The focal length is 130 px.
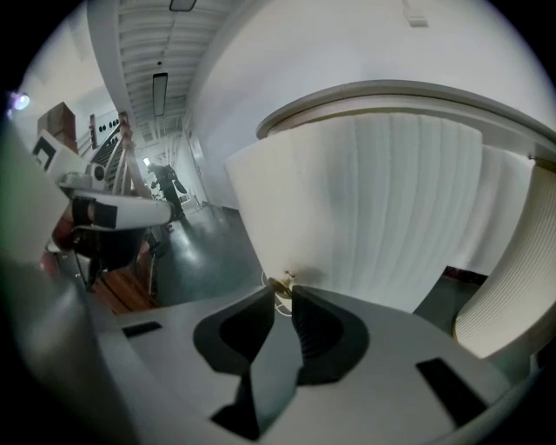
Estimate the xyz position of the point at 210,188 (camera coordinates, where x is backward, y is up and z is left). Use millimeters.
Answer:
(-2654, 744, 1602)

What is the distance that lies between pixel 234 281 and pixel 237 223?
3.267 feet

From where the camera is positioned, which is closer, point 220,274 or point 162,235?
point 220,274

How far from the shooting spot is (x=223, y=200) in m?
2.376

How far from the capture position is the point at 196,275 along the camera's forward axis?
100.8cm

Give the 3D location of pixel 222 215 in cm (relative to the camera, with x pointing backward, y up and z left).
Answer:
(-226.4, 11.7, 109.1)

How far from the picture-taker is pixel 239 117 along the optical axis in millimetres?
1055

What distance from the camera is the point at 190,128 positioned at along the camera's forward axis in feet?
6.869

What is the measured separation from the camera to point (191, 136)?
7.411 ft

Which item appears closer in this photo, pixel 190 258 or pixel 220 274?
pixel 220 274

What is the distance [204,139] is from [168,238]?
1811mm

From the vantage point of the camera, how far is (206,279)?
0.948m

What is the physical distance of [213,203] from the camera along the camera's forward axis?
10.116 feet

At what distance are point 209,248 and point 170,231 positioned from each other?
1.635 metres

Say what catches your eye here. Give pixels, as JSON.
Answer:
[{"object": "small brass knob", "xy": [283, 280]}]

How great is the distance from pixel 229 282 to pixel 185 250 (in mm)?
996

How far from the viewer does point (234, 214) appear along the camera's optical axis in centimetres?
212.8
